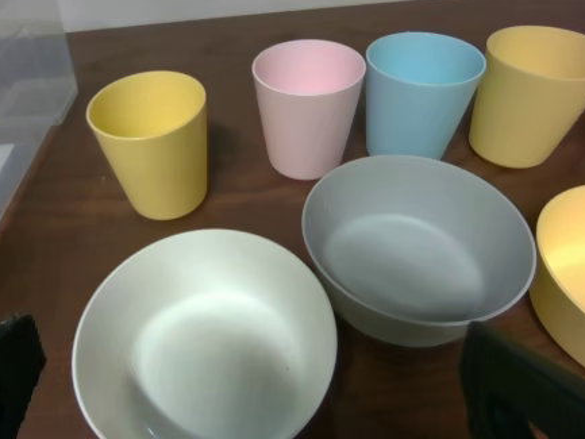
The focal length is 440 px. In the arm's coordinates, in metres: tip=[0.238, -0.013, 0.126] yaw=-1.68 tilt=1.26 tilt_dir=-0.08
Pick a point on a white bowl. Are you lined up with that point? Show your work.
White bowl: at (207, 338)
Going straight down, the gripper lands: below the image
Gap right in the image: about -0.034 m
Gap up in the image: about 0.079 m
Image right, in the arm's axes = (cos(yaw), sin(yaw)) = (cos(-1.68), sin(-1.68)) = (-0.109, -0.994)
Image up, in the arm's axes = (-sin(yaw), cos(yaw)) = (0.994, -0.109)
Move = gap right * image right + gap up * image up = -0.034 * (-0.109, -0.994) + 0.079 * (0.994, -0.109) = (0.082, 0.025) m
Target = tip + move = (0.238, -0.013) + (0.082, 0.025) = (0.320, 0.012) m
Length of the move = sqrt(0.082^2 + 0.025^2) = 0.086 m
Lined up (within 0.02 m)? 0.086 >= 0.02, so no
